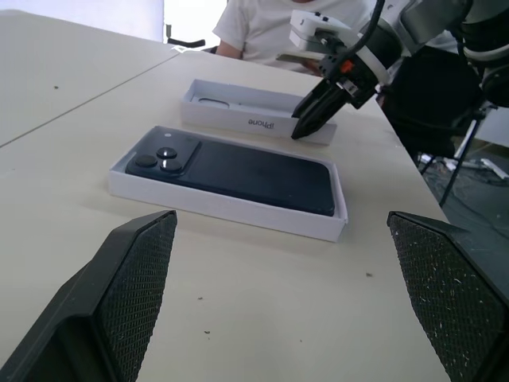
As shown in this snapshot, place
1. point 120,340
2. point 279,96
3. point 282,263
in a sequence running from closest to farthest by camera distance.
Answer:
point 120,340 → point 282,263 → point 279,96

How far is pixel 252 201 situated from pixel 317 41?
0.205 metres

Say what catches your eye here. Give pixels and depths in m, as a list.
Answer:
- lid (255, 116): 0.373 m

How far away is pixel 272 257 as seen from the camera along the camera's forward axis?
22.0 cm

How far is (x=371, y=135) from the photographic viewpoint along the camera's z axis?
1.490 ft

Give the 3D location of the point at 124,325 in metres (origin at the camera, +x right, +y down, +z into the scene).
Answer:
(-0.028, 0.028, 0.065)

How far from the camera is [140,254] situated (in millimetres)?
74

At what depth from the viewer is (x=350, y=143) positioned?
0.418m

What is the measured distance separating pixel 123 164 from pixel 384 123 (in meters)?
0.421

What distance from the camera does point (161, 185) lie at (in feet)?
0.747

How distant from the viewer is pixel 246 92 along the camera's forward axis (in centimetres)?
43.4

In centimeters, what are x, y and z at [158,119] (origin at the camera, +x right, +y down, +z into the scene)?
(-11.6, -8.7, 37.5)

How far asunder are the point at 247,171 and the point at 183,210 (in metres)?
0.061

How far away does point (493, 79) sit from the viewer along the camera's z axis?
33.9 cm

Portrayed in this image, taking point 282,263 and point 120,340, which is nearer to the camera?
point 120,340

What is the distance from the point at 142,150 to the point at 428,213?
275 millimetres

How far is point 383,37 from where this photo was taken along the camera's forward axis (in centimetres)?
31.4

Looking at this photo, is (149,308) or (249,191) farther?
(249,191)
